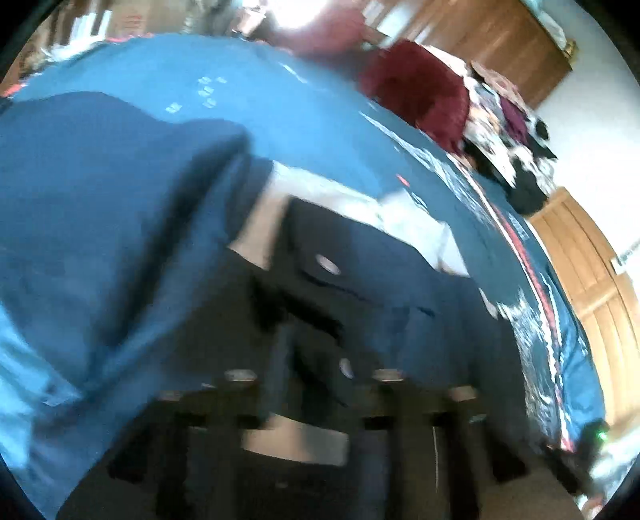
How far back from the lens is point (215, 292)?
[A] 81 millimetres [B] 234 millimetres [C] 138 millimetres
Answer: [C]
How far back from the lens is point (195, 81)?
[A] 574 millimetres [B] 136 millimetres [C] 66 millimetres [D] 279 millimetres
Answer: [D]
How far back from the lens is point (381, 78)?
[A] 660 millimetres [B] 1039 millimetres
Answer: [B]
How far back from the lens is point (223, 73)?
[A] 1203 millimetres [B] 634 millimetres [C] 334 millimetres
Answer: [C]
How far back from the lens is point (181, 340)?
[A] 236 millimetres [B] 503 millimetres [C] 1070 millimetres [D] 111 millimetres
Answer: [D]
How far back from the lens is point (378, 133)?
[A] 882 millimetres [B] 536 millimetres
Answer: [B]
